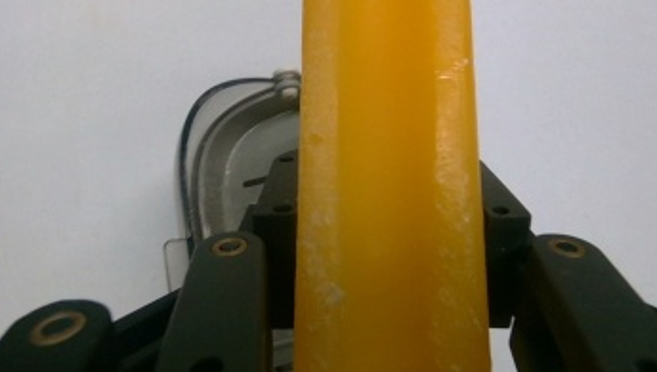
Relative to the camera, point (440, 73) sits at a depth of 3.0 inches.
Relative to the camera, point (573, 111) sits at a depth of 8.2 inches.
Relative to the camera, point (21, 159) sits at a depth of 7.0 inches.
